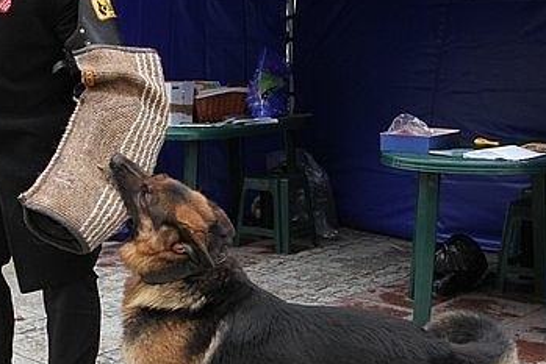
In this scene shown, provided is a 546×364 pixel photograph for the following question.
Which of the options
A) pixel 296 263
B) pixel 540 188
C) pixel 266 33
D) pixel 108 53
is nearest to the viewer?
pixel 108 53

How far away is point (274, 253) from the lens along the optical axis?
7.26m

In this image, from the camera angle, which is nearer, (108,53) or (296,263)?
(108,53)

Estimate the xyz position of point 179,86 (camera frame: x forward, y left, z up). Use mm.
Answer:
(7185, 691, 701)

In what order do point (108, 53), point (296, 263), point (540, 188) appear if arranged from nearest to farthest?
point (108, 53)
point (540, 188)
point (296, 263)

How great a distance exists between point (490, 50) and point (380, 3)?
1006 millimetres

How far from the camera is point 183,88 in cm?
721

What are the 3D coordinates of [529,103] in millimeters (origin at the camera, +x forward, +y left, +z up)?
(7041, -1771, 542)

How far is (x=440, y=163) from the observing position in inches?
203

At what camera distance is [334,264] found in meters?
6.92

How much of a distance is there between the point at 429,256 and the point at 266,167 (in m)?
3.07

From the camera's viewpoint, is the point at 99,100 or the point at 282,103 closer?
the point at 99,100

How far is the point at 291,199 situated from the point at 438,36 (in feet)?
5.32

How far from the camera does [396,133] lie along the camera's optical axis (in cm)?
565

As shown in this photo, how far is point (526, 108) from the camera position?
23.1 ft

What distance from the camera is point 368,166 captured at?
7.94 meters

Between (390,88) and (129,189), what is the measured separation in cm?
501

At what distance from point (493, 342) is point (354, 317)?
1.43ft

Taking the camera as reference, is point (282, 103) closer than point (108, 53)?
No

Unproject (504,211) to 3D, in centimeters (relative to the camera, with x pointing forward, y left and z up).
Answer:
(709, -162, -21)

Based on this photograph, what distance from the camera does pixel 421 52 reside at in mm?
7535

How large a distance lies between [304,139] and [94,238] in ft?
17.7

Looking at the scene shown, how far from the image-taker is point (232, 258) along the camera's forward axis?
319 cm
